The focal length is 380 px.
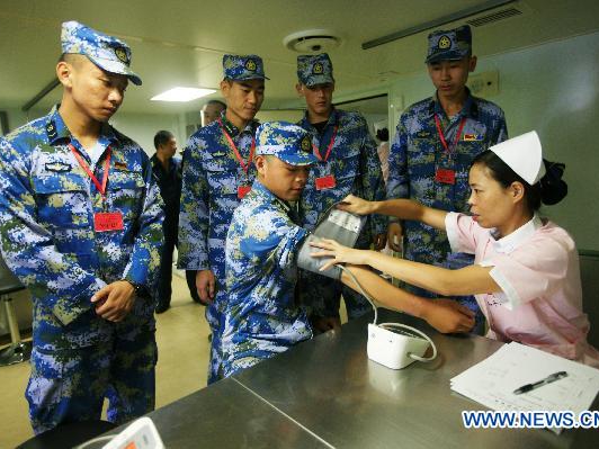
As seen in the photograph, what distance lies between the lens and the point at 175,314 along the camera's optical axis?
4.12m

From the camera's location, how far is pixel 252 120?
218cm

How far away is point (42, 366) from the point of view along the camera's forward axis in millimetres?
1375

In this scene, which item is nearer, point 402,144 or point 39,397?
point 39,397

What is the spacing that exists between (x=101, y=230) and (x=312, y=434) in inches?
43.9

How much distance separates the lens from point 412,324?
1.37 meters

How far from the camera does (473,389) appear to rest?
955mm

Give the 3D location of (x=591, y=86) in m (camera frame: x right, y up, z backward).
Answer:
(2.31, 1.09, -3.02)

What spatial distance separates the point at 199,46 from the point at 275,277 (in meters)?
2.14

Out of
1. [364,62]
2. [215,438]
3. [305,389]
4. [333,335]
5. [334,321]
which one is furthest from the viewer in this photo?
[364,62]

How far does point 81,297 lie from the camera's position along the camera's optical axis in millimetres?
1370

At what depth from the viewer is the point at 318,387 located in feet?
3.32

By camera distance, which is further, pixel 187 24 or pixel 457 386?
pixel 187 24

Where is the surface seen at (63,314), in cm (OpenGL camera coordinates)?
(-83, -32, -135)

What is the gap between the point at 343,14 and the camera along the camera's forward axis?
2307 mm

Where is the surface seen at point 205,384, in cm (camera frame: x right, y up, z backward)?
(-66, -112, -268)

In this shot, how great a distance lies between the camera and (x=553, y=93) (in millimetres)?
3226

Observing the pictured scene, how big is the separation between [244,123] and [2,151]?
44.6 inches

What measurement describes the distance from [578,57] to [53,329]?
393cm

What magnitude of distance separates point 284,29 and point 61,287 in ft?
6.73

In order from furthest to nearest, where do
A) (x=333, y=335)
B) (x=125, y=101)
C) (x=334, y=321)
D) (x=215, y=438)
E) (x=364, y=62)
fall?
(x=125, y=101)
(x=364, y=62)
(x=334, y=321)
(x=333, y=335)
(x=215, y=438)

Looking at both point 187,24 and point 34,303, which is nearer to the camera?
point 34,303

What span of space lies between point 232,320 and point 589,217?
3.20 m
